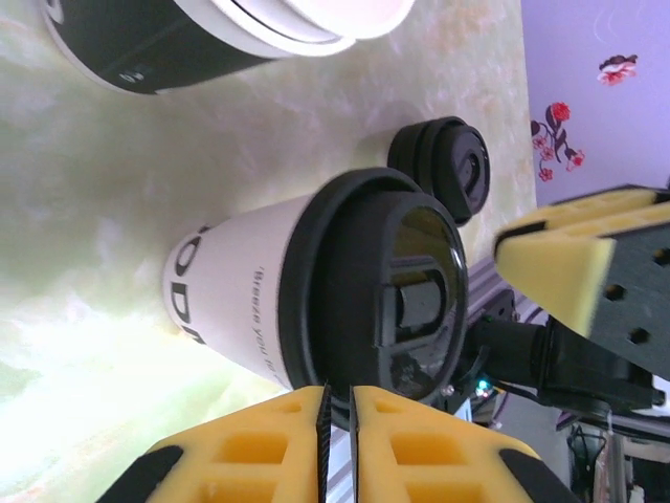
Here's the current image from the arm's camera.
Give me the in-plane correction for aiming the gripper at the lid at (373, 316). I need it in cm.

Just 0.9cm right and 0.2cm up.

